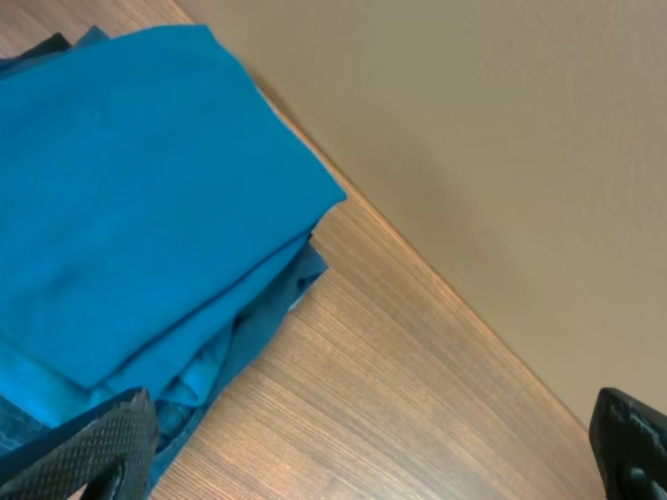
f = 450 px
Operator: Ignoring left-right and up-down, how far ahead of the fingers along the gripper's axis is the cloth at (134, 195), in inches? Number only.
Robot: 6.7
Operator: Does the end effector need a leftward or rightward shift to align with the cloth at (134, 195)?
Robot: left
